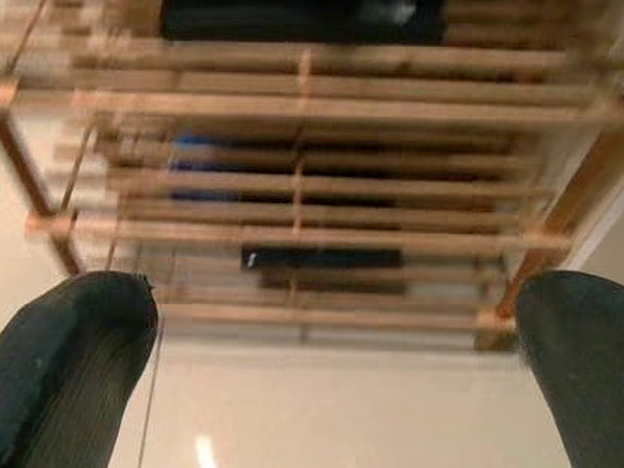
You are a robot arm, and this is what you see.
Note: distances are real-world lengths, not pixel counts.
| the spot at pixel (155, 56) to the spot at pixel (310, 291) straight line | 17.6 inches |
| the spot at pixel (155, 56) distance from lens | 23.2 inches |
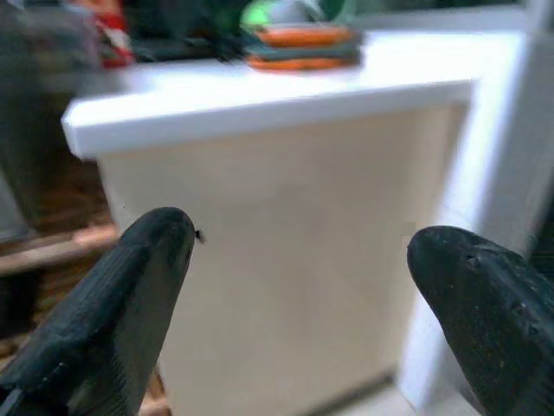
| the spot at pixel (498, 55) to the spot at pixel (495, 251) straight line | 22.3 inches |
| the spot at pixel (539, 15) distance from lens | 19.0 inches |
